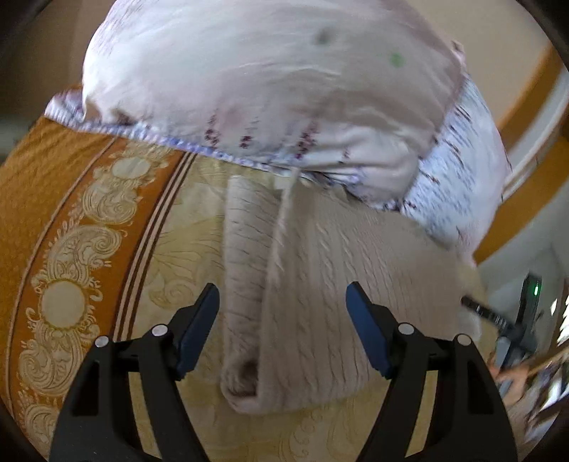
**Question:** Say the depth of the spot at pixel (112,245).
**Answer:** 13.2 cm

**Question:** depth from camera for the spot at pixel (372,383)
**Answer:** 15.1 cm

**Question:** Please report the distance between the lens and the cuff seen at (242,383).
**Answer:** 11.1 cm

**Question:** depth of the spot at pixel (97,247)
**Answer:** 12.4 cm

